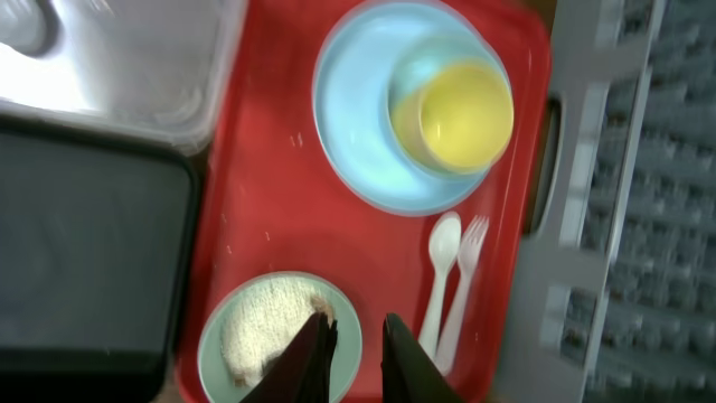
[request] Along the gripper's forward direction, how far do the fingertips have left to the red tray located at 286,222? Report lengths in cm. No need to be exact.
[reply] roughly 20cm
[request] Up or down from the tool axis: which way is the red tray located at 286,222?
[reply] down
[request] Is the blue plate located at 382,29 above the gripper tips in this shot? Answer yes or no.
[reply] yes
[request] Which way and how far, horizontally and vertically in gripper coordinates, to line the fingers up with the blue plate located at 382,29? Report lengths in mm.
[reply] right 20mm, then up 68mm
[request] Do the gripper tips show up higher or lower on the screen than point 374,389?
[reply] higher
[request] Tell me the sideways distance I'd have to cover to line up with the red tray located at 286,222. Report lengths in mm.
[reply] left 61mm
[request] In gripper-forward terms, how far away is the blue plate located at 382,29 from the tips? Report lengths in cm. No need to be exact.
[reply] roughly 28cm
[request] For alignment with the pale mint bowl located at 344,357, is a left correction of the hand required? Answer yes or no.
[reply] yes
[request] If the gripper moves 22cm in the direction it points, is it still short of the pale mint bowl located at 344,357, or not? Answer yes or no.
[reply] no
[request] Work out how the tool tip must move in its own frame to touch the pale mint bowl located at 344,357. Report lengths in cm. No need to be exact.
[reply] left 1cm, then down 18cm, then forward 14cm
